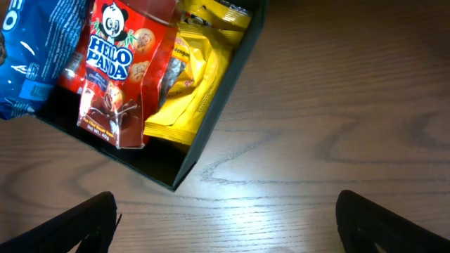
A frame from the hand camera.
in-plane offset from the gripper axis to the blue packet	left 14 cm, up 7 cm
